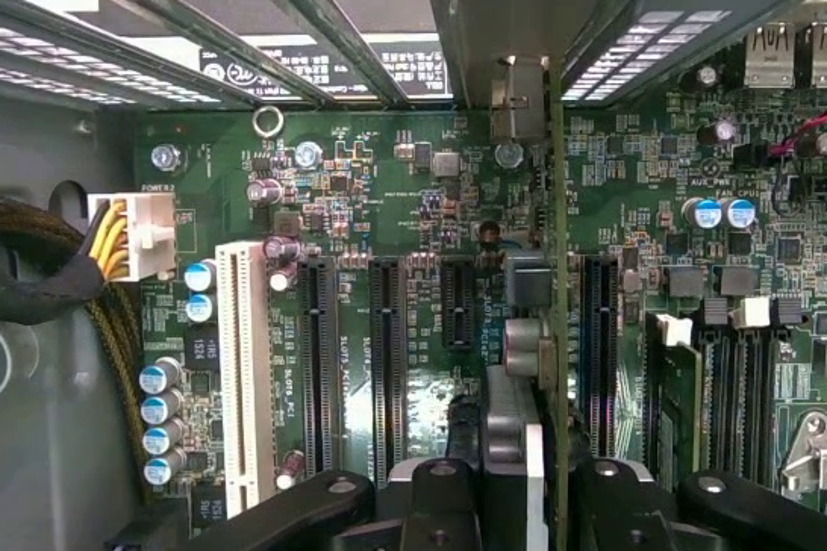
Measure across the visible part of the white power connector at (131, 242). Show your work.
True span ≈ 2.3 cm
Edges: (131, 193), (131, 280)
Span in the image = 280 − 193 = 87 px
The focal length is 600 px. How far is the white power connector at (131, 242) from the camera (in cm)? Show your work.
Depth = focal length × true span ÷ span in the image = 600 × 2.3 ÷ 87 = 15.9 cm
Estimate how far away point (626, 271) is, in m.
0.17
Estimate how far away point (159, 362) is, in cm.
17.4
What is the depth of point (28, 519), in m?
0.14
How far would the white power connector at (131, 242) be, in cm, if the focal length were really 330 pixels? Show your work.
Depth = focal length × true span ÷ span in the image = 330 × 2.3 ÷ 87 = 8.7 cm
